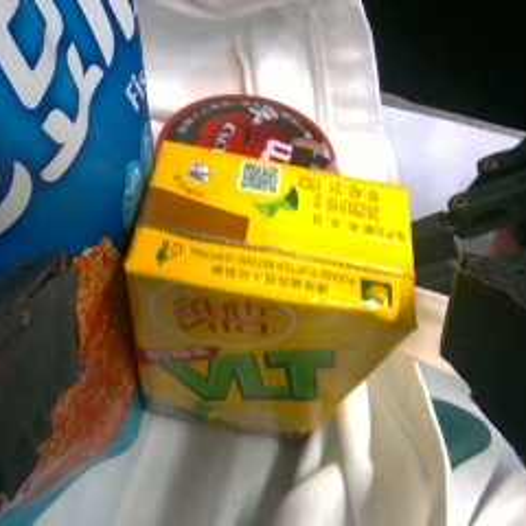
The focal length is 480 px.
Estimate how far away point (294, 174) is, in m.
0.12
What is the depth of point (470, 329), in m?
0.09
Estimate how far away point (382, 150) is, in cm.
22.4
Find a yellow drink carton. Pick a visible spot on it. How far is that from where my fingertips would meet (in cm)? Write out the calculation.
Where the fingertips would meet: at (257, 295), depth ≈ 11.4 cm
Yellow drink carton: at (268, 301), depth ≈ 10.3 cm
Ahead = object depth − fingertip depth = 10.3 − 11.4 = -1.1 cm
Right of the fingertips ≈ 0.1 cm
Down from the fingertips ≈ 0.1 cm
Straight-line distance = √(ahead² + right² + down²) = √((-1.1)² + 0.1² + 0.1²) = 1.1 cm
